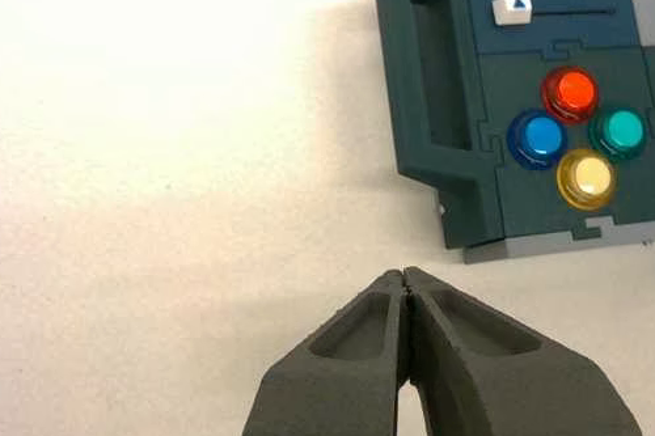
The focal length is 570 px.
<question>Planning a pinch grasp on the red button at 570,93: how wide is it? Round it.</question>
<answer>approx. 0.03 m</answer>
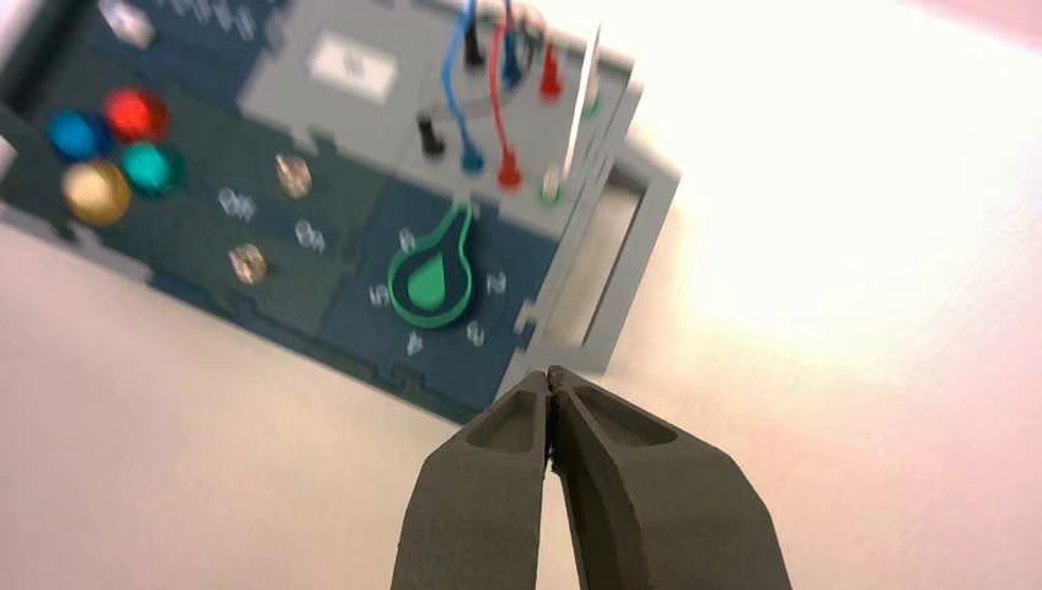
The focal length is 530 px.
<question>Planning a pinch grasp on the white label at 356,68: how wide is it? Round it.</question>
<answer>approx. 0.03 m</answer>
